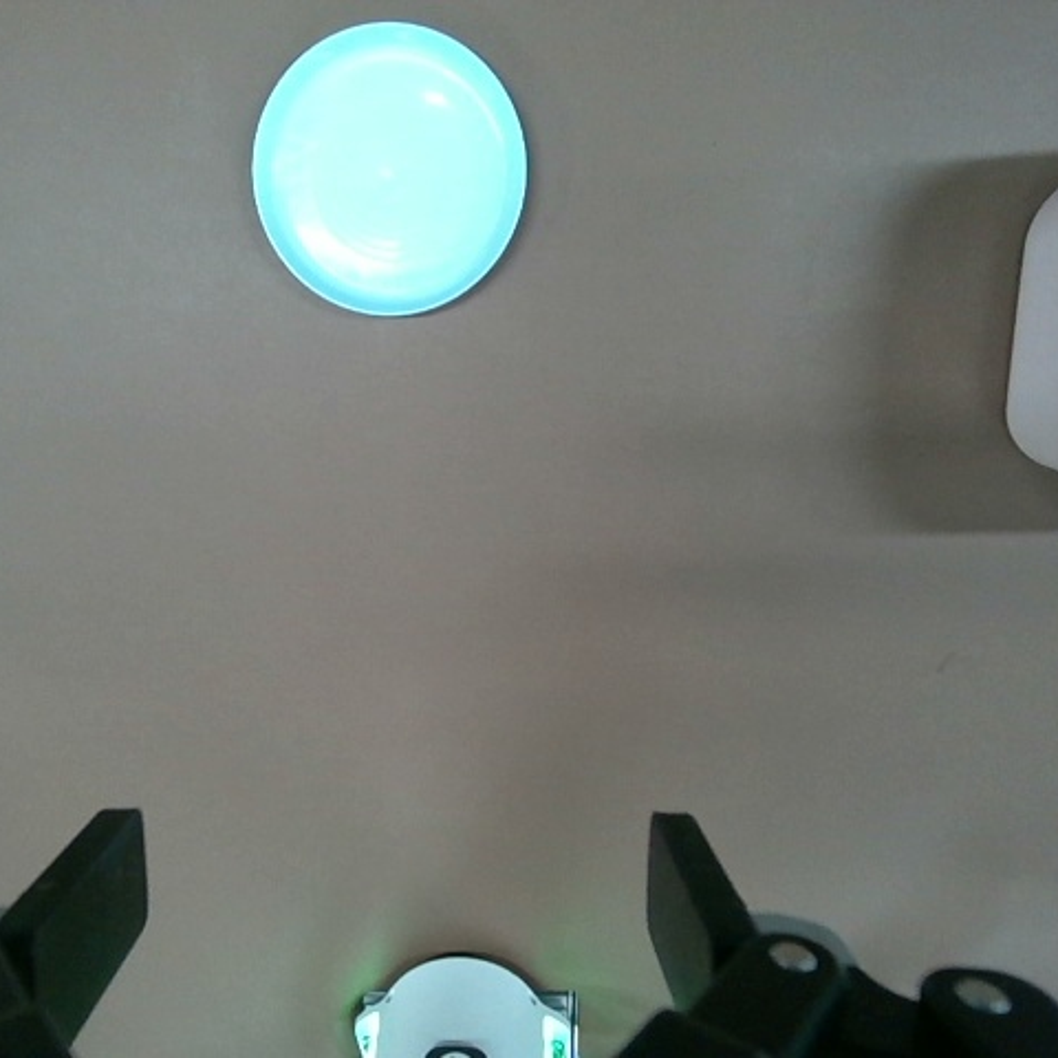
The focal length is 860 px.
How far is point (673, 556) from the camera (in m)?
0.643
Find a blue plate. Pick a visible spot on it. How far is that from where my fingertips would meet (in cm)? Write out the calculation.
Where the fingertips would meet: at (396, 861), depth ≈ 16.4 cm
Blue plate: at (391, 148), depth ≈ 57.7 cm
Ahead = object depth - fingertip depth = 57.7 - 16.4 = 41.3 cm
Right of the fingertips ≈ -3.0 cm
Down from the fingertips ≈ -32.7 cm
Straight-line distance = √(ahead² + right² + down²) = √(41.3² + (-3.0)² + (-32.7)²) = 52.8 cm
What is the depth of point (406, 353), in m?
0.616
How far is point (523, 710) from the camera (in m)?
0.679
